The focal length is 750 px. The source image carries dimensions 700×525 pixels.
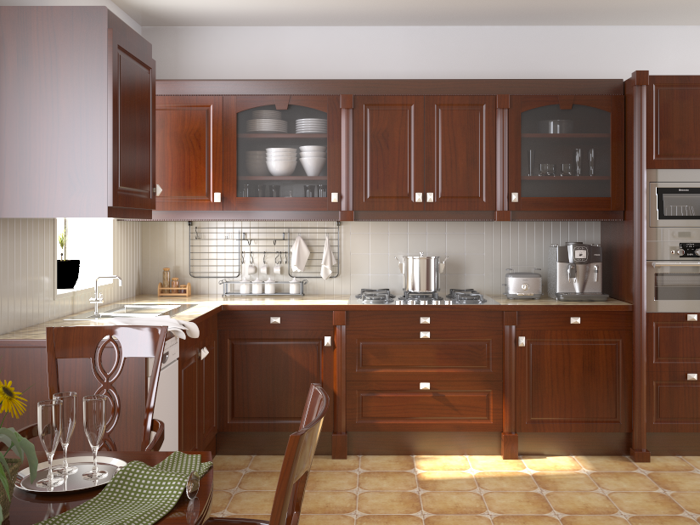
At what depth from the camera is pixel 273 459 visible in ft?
13.2

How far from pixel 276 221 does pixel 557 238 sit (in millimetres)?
1706

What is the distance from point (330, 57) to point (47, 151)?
2.18 m

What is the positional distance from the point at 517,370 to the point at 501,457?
0.47 m

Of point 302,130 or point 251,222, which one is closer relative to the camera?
point 302,130

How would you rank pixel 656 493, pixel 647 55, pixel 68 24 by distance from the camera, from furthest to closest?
pixel 647 55, pixel 656 493, pixel 68 24

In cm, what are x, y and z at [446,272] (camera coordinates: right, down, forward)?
(59, 6, 456)

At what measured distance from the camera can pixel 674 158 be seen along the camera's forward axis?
392cm

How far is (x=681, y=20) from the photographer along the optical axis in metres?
4.33

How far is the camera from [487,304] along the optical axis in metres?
3.95

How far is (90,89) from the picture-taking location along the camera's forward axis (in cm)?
276

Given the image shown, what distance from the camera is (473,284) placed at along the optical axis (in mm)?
4558

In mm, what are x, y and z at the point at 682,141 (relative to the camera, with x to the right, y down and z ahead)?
(1761, -641, 3906)

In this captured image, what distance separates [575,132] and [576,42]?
0.76 meters

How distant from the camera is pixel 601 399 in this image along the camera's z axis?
3.99 m

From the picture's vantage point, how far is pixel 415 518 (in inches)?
126

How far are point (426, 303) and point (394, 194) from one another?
62 cm

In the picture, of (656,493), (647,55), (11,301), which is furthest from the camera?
(647,55)

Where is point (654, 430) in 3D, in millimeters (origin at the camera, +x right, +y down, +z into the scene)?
(1615, 888, 3985)

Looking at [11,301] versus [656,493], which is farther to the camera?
[656,493]

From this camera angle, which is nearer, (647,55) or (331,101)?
(331,101)

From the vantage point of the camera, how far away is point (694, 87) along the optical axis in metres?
3.90

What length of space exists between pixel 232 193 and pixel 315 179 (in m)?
0.46
